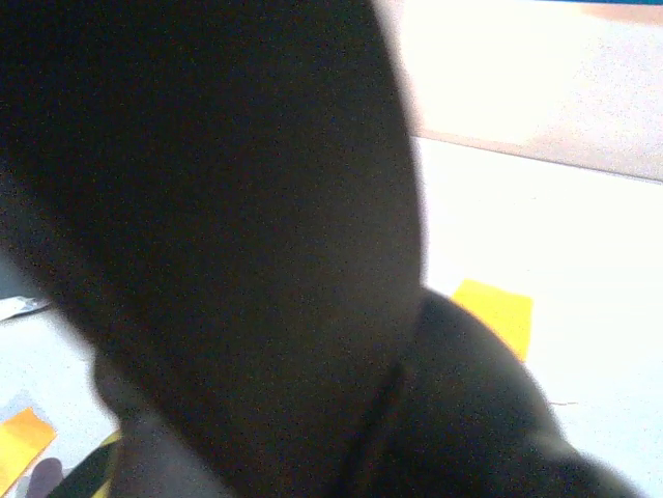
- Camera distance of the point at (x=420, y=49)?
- ~36.5 cm
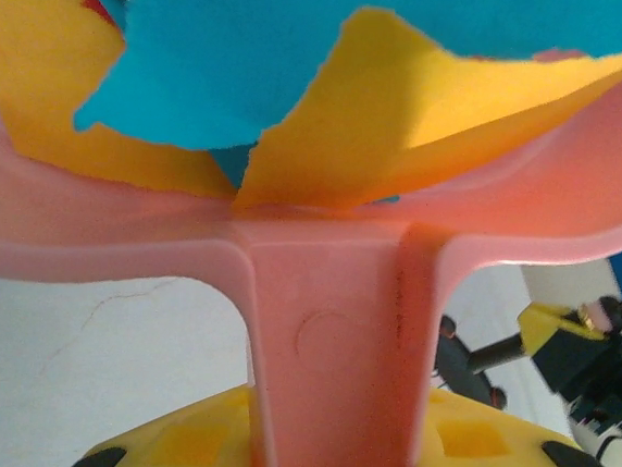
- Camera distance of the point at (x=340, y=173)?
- ~6.3 cm
